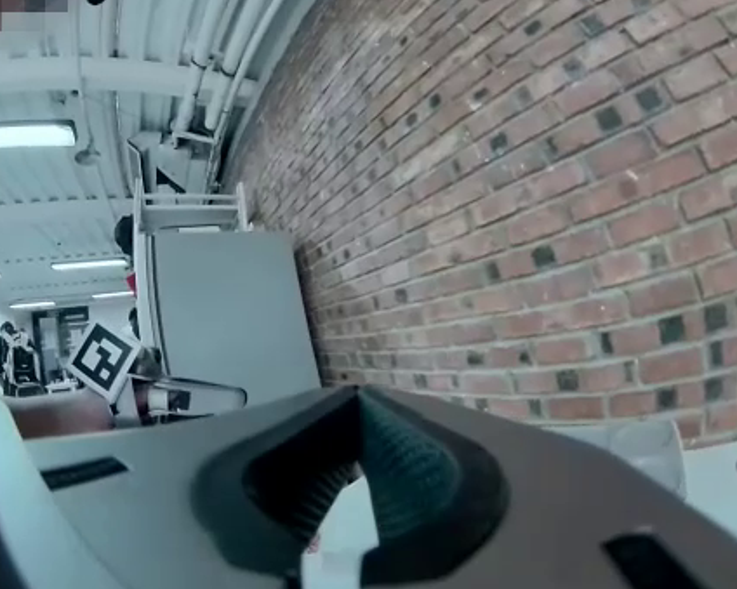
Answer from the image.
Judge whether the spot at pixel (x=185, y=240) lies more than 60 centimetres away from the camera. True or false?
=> True.
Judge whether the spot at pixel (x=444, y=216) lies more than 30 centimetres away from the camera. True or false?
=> True.
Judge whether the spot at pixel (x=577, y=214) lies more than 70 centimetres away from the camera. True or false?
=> False.
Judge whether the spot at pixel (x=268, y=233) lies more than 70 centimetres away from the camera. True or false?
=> True.
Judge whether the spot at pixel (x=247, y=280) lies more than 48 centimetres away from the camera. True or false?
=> True.
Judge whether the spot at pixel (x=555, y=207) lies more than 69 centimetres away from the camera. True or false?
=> False.
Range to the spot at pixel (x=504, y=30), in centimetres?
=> ~35 centimetres.
